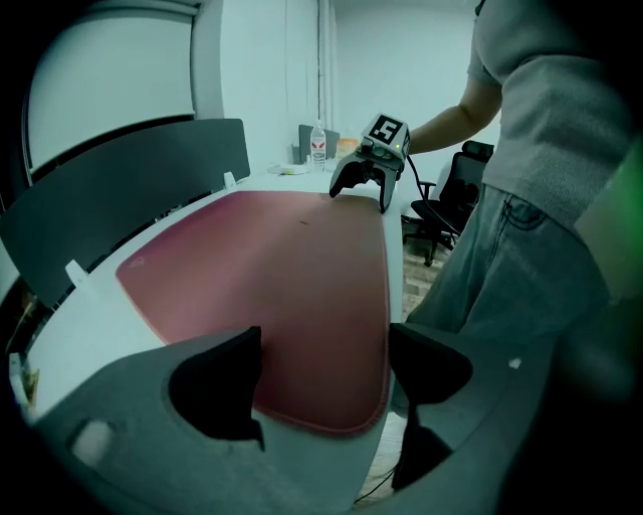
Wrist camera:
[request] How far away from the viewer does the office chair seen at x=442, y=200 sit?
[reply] 129.3cm
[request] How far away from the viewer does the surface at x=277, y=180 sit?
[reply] 52.7cm
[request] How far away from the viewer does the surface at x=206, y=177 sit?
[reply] 39.2cm
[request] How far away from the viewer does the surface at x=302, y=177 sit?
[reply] 56.1cm
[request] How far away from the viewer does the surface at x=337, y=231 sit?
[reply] 21.9cm
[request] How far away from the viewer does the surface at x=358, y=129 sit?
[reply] 128.1cm
